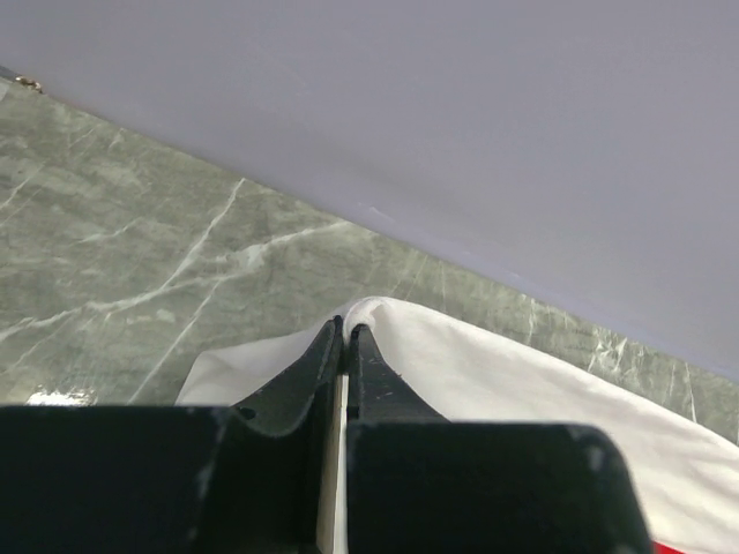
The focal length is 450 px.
How far from the camera would you say the spot at (76, 204) is (millimeters)? Around 215 mm.
distance from the spot at (681, 23) to the spot at (258, 97) (millimeters)? Roughly 168 mm.
Which has the larger distance to the camera, the spot at (258, 97) or the spot at (686, 32)? Farther: the spot at (258, 97)
In this photo, does the spot at (637, 110) lie less than 300 mm from the point the shot was taken from? (Y/N) Y.
Compute the depth of the spot at (420, 132) in camera coordinates. I need it in millimeters. The depth is 213 mm.
Is the spot at (23, 354) more than 90 mm from where the picture was taken? (Y/N) Y.
